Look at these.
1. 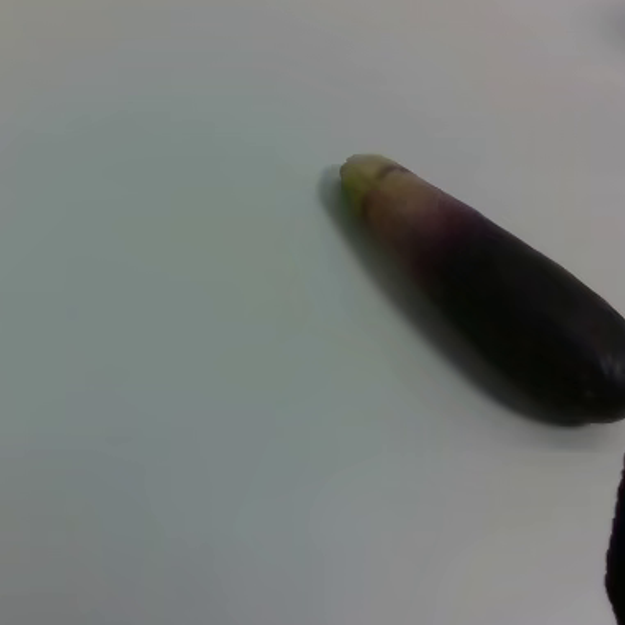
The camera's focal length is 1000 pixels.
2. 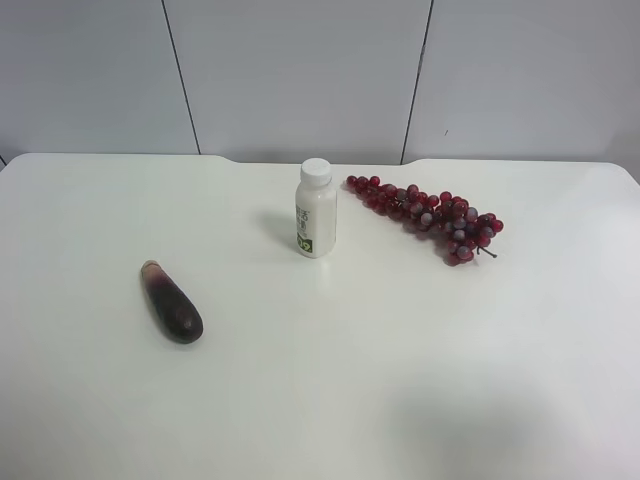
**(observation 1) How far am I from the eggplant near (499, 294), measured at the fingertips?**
0.300 meters

